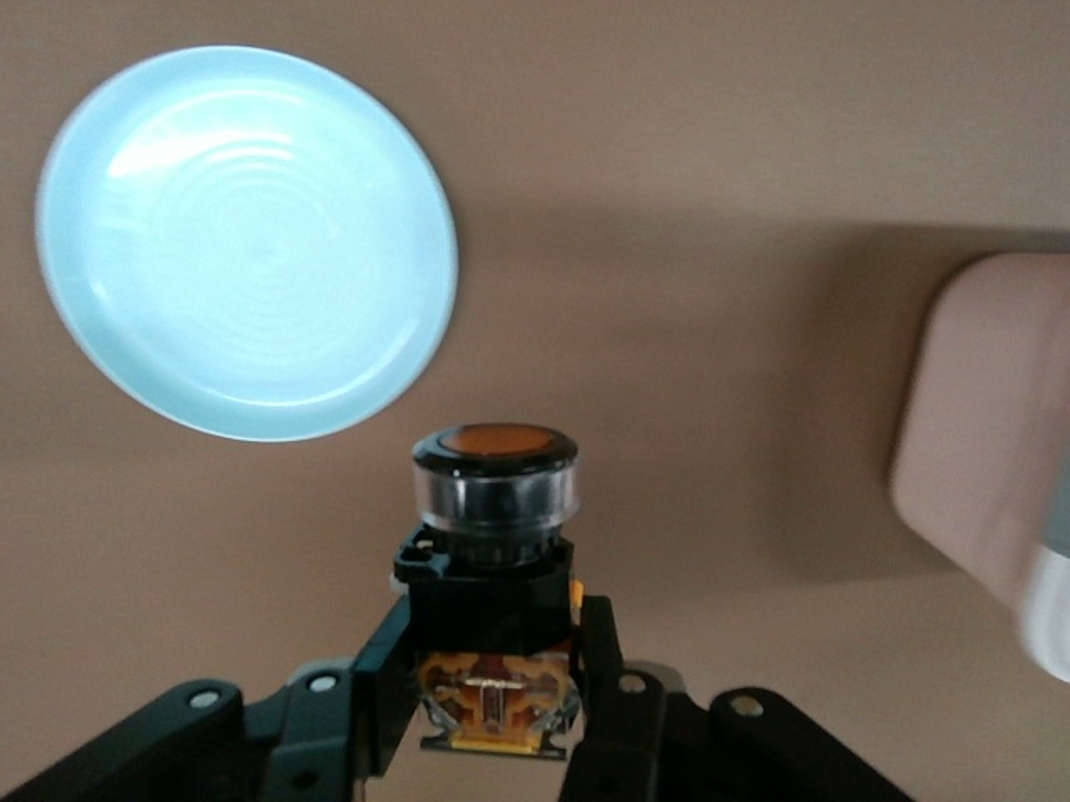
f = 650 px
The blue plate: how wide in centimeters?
18.9

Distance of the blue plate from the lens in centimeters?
32.0

